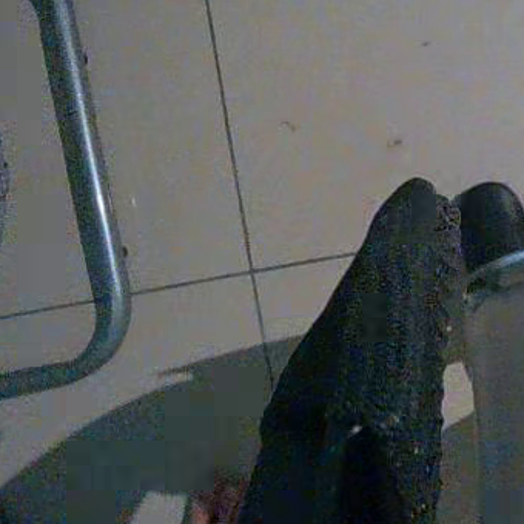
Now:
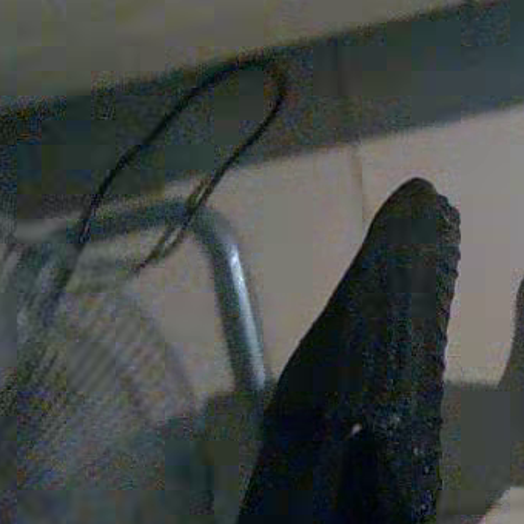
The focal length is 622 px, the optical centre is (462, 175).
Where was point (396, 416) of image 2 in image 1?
on the gripper
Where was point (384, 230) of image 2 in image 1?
on the gripper
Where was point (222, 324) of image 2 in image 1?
[45, 70]
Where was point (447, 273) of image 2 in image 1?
on the gripper
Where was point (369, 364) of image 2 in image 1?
on the gripper
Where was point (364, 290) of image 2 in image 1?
on the gripper
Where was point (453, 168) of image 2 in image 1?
out of view
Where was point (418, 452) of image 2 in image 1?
on the gripper
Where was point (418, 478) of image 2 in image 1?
on the gripper
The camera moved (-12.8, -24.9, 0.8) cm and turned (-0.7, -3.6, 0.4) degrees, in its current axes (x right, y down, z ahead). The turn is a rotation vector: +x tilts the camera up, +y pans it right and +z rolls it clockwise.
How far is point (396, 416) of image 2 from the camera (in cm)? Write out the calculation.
Same point in image 1: it moves with the camera, so can't triangulate
Estimated depth ≈ 6.4 cm
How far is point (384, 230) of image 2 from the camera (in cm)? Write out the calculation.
Same point in image 1: it moves with the camera, so can't triangulate
Estimated depth ≈ 8.4 cm
